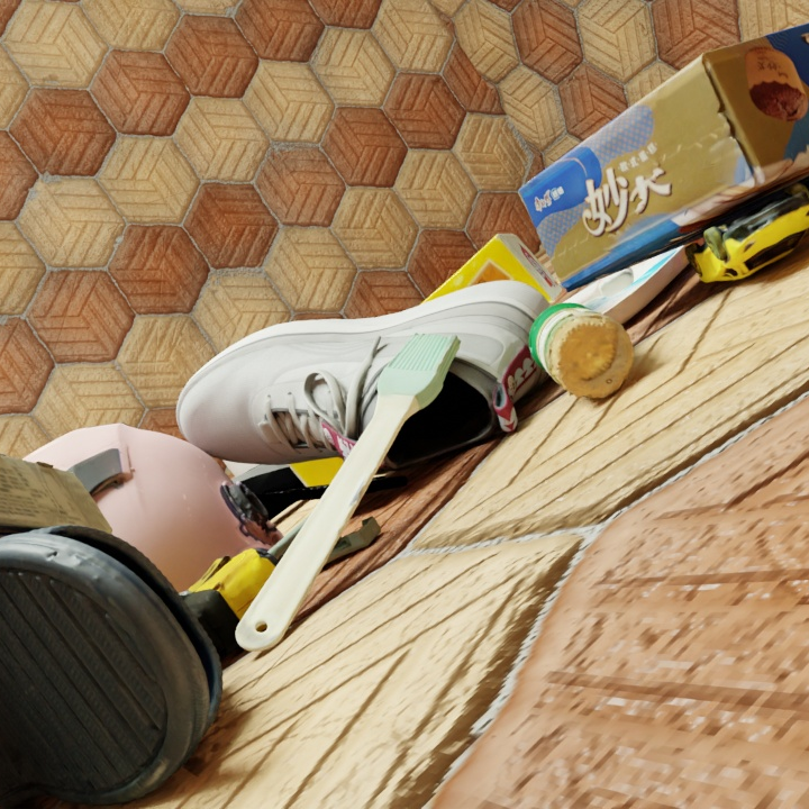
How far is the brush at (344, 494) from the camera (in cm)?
50.5
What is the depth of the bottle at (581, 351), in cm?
51.8
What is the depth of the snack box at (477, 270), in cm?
78.2
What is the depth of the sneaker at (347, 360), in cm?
63.4
